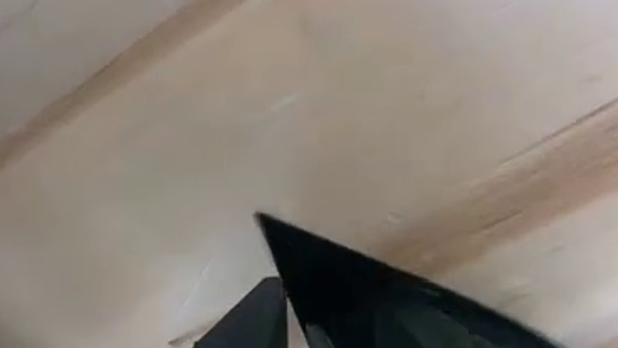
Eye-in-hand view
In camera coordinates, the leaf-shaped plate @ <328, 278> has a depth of 11.4 cm.
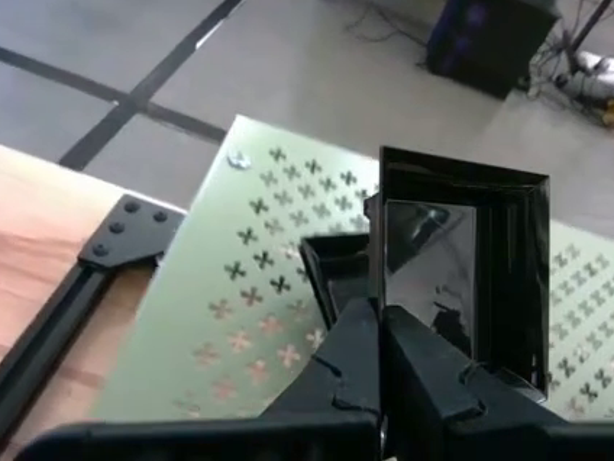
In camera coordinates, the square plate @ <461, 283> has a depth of 13.0 cm.
